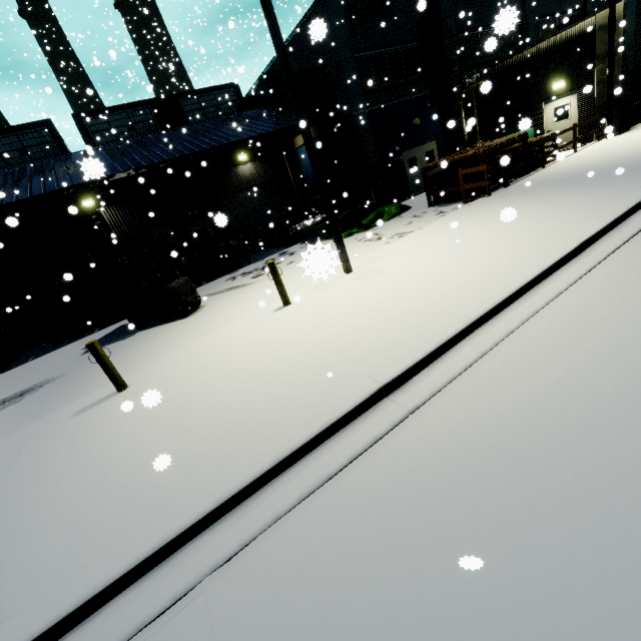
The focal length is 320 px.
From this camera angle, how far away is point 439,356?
446 centimetres

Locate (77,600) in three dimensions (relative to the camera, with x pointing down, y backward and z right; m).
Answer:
(2.38, -2.73, -2.07)

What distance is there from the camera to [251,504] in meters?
3.28

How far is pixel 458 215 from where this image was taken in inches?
426

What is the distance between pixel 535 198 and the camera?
9.56 meters

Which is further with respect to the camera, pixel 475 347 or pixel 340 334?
pixel 340 334

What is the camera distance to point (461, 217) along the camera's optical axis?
1044cm

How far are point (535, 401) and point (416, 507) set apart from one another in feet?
5.71

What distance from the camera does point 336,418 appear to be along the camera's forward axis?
147 inches

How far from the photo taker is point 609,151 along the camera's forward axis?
12.2 metres

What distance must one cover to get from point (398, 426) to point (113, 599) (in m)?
3.13

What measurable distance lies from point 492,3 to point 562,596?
97.1ft

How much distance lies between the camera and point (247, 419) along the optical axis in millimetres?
4297

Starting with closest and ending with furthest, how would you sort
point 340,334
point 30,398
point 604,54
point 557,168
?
point 340,334
point 30,398
point 557,168
point 604,54

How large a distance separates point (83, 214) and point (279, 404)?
10684 millimetres

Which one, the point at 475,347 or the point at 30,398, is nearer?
the point at 475,347

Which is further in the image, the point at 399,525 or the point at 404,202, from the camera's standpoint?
the point at 404,202

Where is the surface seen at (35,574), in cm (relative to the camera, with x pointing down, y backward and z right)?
(249, -314, -279)

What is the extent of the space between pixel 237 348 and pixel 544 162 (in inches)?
577

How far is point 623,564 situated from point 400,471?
161 centimetres

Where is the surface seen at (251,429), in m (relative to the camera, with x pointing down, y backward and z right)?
(1.38, -4.06, -0.87)

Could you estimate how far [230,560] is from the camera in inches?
115

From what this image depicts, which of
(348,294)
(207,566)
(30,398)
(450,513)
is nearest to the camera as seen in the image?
(450,513)
